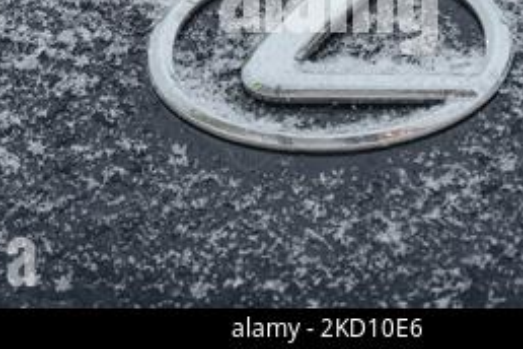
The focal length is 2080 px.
Between the surface at [124, 173] and the chrome car badge at [331, 84], what's the distance?
Answer: 0.059m
Between the surface at [327, 31] and the surface at [27, 163], what's the distance?
Answer: 0.087m
From the viewpoint of this shot, is the surface at [27, 163] under 0.3m away? Answer yes or no.
Answer: No
What's the camera depth reading for the chrome car badge at [331, 84]?
Answer: 0.539m
Distance of the surface at [124, 173] from camera < 0.31m? Answer yes or no.
Answer: No
Give me the depth of the surface at [327, 31].
Answer: 0.552m
